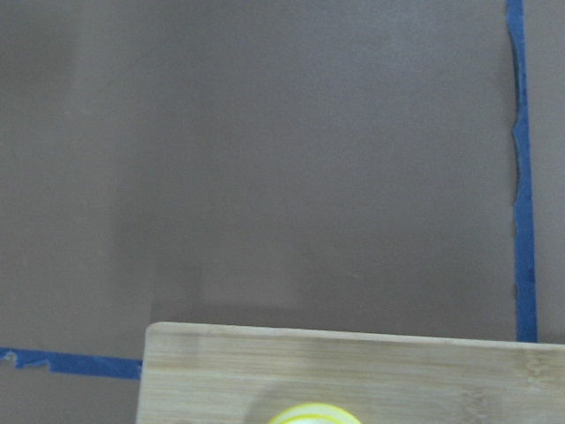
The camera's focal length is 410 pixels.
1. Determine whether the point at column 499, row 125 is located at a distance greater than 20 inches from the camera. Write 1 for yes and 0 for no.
0
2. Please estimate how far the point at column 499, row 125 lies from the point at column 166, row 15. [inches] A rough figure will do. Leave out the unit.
8
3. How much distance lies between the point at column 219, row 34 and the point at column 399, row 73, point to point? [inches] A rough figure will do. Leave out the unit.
4
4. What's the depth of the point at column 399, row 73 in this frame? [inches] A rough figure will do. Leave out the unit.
9
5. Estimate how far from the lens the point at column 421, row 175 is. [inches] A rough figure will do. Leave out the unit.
9
